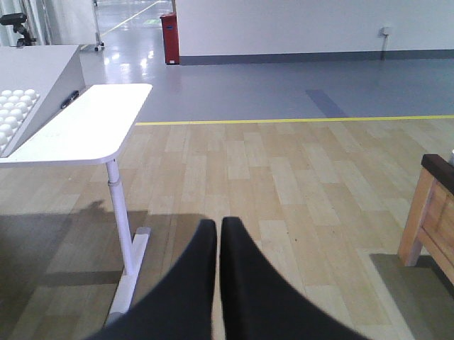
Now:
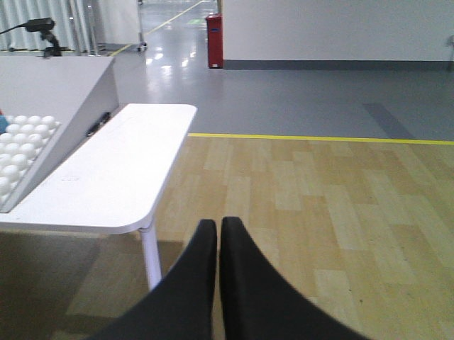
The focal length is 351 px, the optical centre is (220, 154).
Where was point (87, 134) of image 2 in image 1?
[61, 107]
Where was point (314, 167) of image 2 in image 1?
[262, 144]
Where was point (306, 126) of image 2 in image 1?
[255, 111]
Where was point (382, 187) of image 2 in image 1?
[318, 156]
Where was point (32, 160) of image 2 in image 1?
[20, 121]
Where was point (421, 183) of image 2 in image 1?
[350, 151]
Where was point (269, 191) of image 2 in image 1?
[222, 165]
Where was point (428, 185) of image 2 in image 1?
[355, 152]
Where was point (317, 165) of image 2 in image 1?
[264, 142]
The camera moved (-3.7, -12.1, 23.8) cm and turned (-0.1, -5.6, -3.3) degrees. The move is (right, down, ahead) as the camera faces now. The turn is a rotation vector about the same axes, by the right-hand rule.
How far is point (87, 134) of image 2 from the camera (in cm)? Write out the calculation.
Match in image 1: (61, 107)
Lens distortion: small
With the camera's turn undone = (61, 107) rotated by (0.1, 5.6, 3.3) degrees = (103, 100)
Disparity in y = 100 - 134 = -34 px
Pixels from centre = 100 - 154 = -54 px
Depth = (focal length × move down - pixels from centre × move ahead) / disparity = (351 × (-12.1) - (-54) × 23.8) / (-34) = (-4247.1 - (-1285.2)) / (-34) = -2961.9 / (-34) = 87.1 cm
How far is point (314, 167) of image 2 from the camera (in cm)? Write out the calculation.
Match in image 1: (262, 144)
Lens distortion: small
With the camera's turn undone = (262, 144) rotated by (0.1, 5.6, 3.3) degrees = (298, 147)
Disparity in y = 147 - 167 = -20 px
Pixels from centre = 147 - 154 = -7 px
Depth = (focal length × move down - pixels from centre × move ahead) / disparity = (351 × (-12.1) - (-7) × 23.8) / (-20) = (-4247.1 - (-166.6)) / (-20) = -4080.5 / (-20) = 204.0 cm
